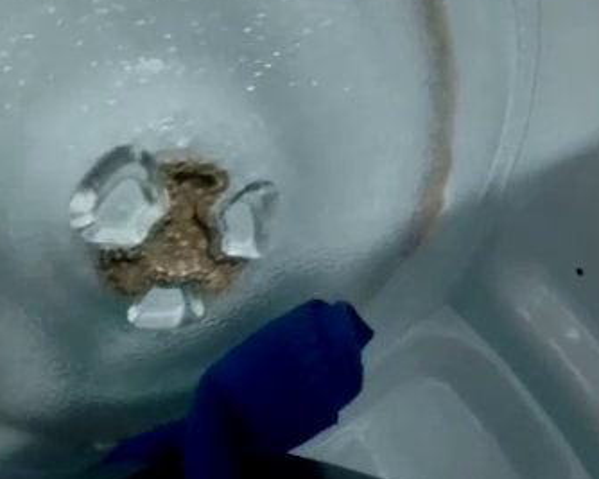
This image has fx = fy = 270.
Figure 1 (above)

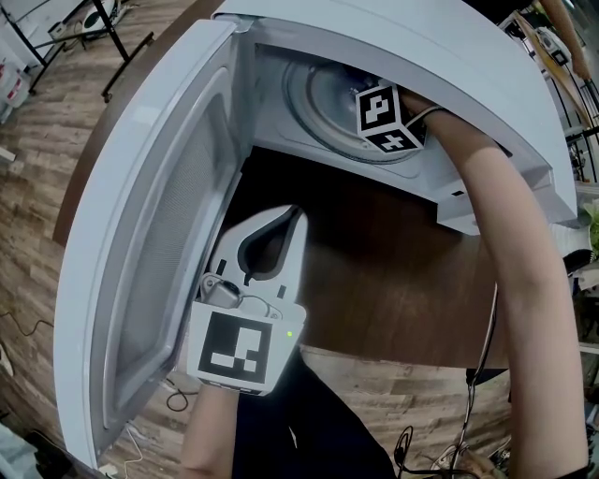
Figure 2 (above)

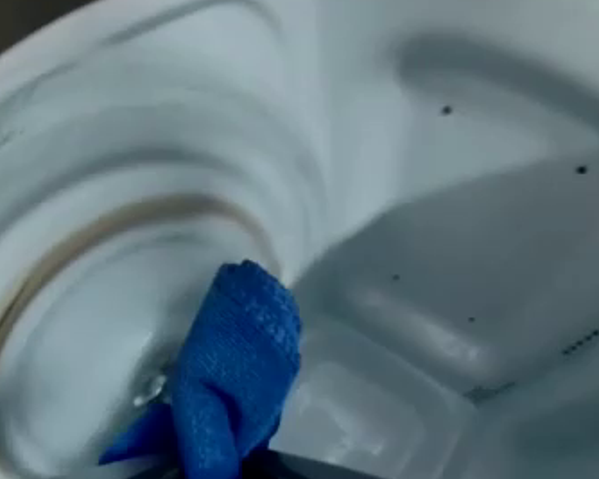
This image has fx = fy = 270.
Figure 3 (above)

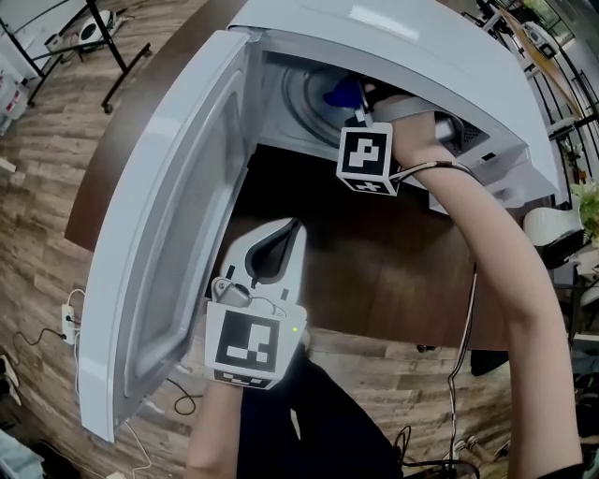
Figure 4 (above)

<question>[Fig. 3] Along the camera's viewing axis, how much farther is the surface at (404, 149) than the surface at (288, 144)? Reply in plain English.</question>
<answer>Around 0.9 inches, I think.</answer>
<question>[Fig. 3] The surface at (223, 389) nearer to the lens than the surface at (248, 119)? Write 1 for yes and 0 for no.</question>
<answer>1</answer>
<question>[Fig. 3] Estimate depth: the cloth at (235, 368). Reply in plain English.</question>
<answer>Roughly 3.1 inches.</answer>
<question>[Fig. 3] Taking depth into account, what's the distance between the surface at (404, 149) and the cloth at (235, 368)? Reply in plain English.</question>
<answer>Around 5.6 inches.</answer>
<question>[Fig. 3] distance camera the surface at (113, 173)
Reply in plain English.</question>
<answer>About 2.8 inches from the camera.</answer>
